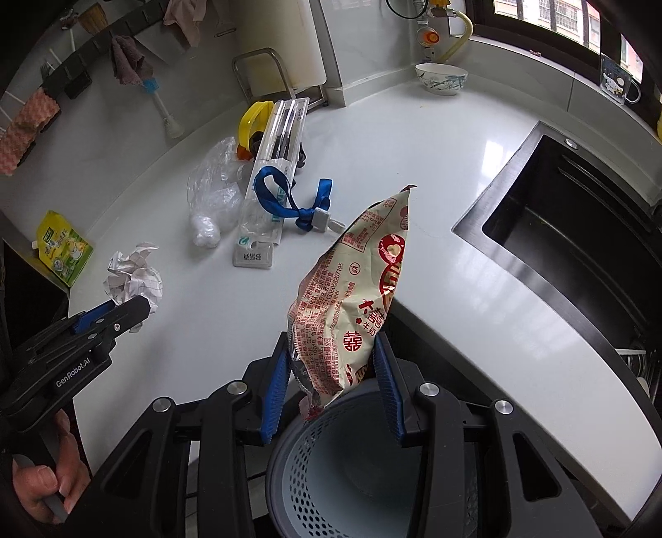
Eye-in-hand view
For this image, determine the depth of the perforated bin at (352, 475). Report lengths in mm. Tell me briefly.
=> Roughly 373 millimeters.
How long would a straight line from the perforated bin at (352, 475) to the snack wrapper at (355, 298) be (mm)? Tell me briefly.
=> I get 437 millimeters.
What's the camera depth reading for pixel (243, 322) (mm)? Tell me briefly.
=> 228 millimeters from the camera.
What depth does the camera see the snack wrapper at (355, 298) at (mm)? Tell me briefly.
=> 116 millimeters.
What's the depth to pixel (154, 128) (mm)? Tell me briefly.
=> The camera is 393 millimeters from pixel (154, 128).
how much further is pixel (212, 215) than pixel (190, 358) from the cam
Report lengths in mm. Tell me briefly.
=> It's 47 millimeters deeper.
I wonder if pixel (122, 225) is further away from the camera than pixel (281, 374).
=> Yes.
